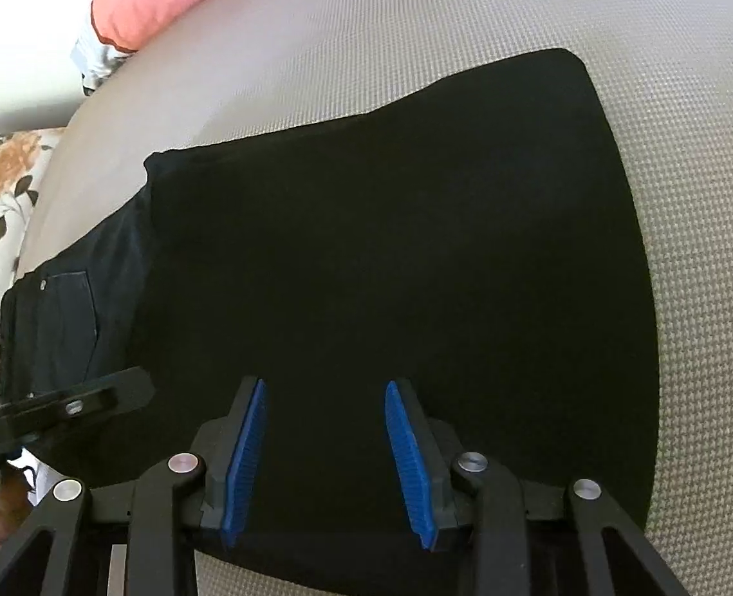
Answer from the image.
(1) please estimate depth for point (72, 281)
Solution: 26.9 cm
(2) From the camera, how far is the back pocket at (68, 325)?
Solution: 25.8 cm
(3) Depth to the pants at (390, 260), please.
Solution: 14.8 cm
(4) How far does point (47, 358) lie from the point of view of this shot?
Solution: 26.3 cm
(5) distance from camera to point (444, 143)?
Solution: 14.8 cm
(6) is point (146, 71) more distant from the lens than point (141, 459)
Answer yes or no.
Solution: yes
(7) how far away is point (316, 139) from the camera in this shot
Solution: 18.6 cm
(8) Tell me how far into the scene point (631, 349) sits, measured from the camera.
Solution: 10.0 cm
